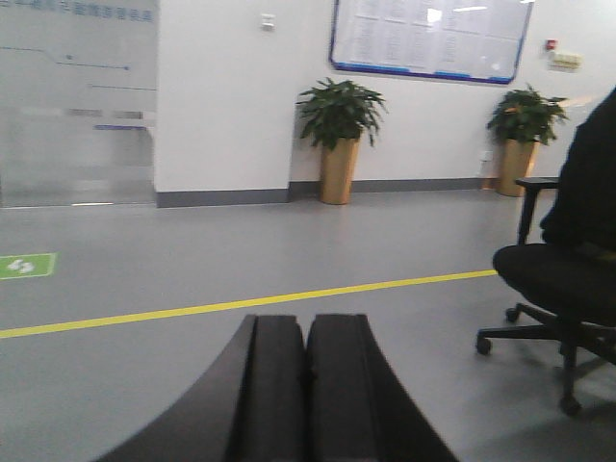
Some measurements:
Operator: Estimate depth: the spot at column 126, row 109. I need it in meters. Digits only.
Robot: 3.05
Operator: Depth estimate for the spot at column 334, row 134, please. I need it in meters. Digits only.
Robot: 3.50
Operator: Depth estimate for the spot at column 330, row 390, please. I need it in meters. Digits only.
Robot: 0.09
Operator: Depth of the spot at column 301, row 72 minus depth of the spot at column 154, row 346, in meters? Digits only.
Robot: 1.92
